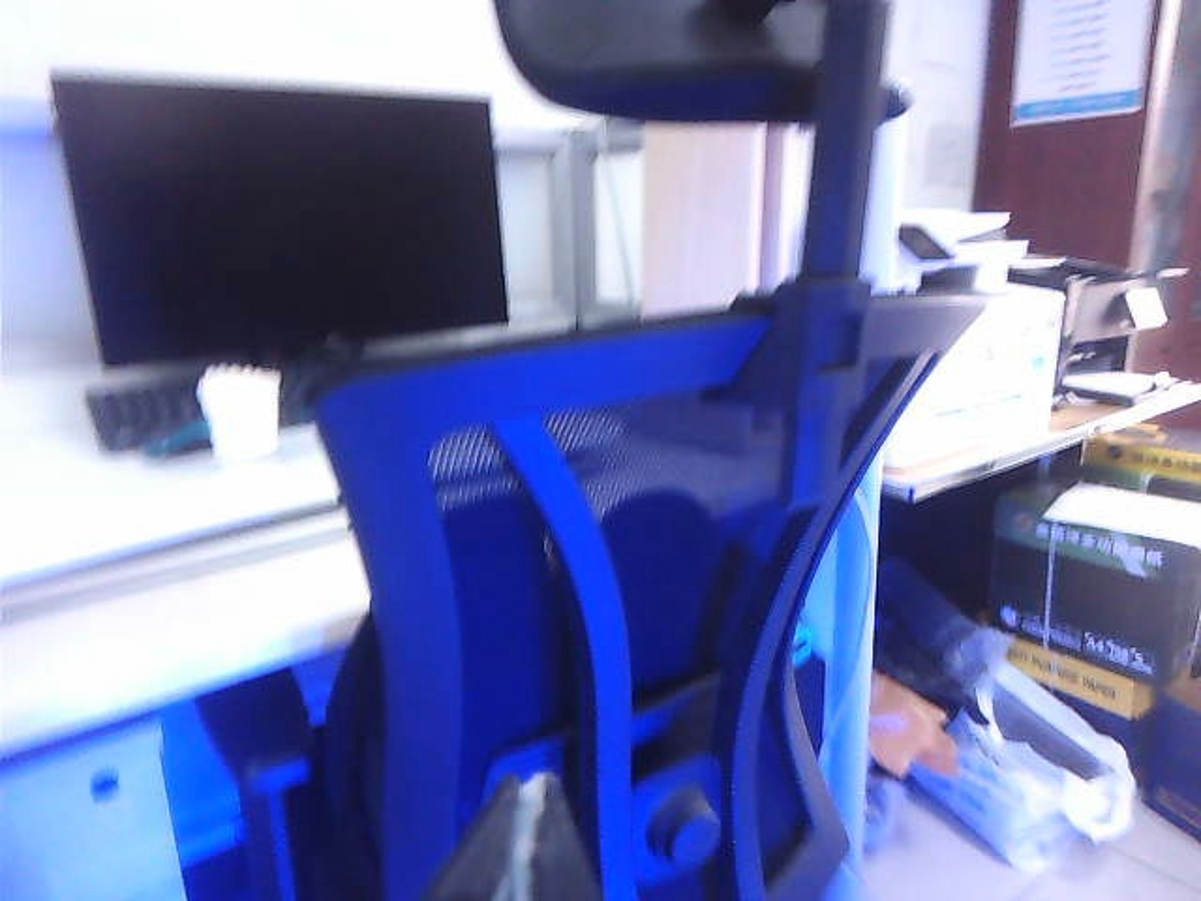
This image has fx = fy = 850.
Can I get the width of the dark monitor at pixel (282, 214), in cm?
31.7 cm.
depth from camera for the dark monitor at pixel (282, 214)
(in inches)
40.7 in.
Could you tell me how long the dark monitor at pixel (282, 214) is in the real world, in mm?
494 mm.
